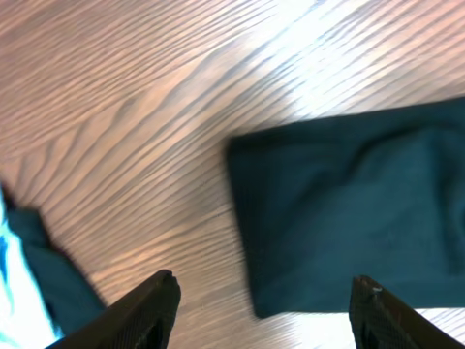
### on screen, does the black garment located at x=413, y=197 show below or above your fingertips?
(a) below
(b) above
(b) above

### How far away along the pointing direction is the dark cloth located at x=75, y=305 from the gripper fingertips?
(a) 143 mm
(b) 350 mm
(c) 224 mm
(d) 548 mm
(a) 143 mm

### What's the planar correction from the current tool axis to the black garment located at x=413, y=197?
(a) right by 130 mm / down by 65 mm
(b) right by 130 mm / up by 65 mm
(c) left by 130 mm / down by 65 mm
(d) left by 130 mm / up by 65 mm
(a) right by 130 mm / down by 65 mm

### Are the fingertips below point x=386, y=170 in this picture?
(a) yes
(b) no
(a) yes

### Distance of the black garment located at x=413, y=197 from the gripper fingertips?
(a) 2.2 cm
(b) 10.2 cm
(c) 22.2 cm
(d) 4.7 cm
(c) 22.2 cm

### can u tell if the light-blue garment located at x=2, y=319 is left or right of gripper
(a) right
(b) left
(b) left

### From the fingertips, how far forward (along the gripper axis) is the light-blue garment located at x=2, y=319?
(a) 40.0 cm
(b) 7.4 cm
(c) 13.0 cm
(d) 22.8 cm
(c) 13.0 cm

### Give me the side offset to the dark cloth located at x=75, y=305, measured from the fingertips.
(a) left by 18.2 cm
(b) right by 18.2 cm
(a) left by 18.2 cm

